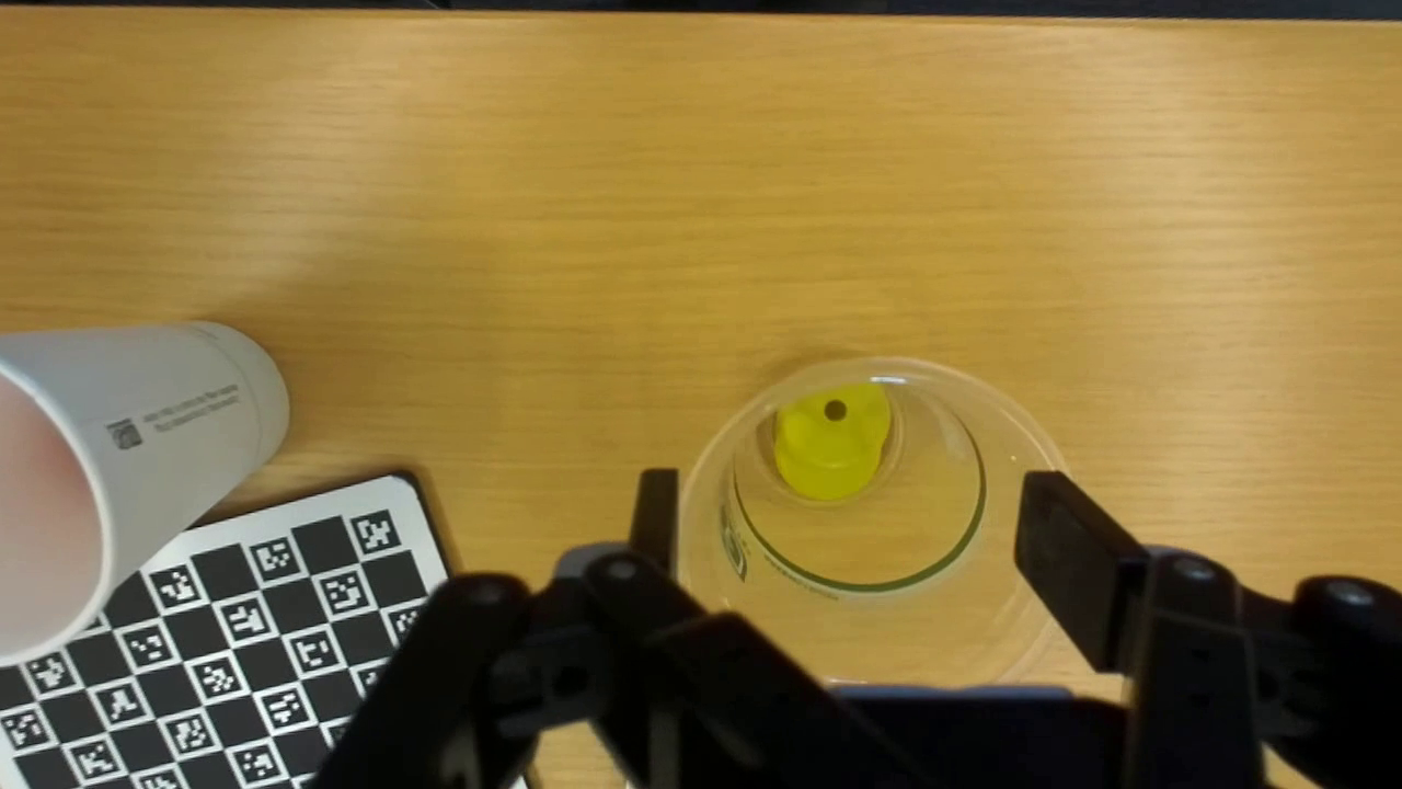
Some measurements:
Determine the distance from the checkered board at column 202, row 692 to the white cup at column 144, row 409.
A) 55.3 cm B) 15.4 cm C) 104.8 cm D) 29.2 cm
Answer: B) 15.4 cm
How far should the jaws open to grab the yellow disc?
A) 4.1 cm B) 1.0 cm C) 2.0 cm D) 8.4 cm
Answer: A) 4.1 cm
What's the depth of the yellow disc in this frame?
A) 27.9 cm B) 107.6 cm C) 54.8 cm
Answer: A) 27.9 cm
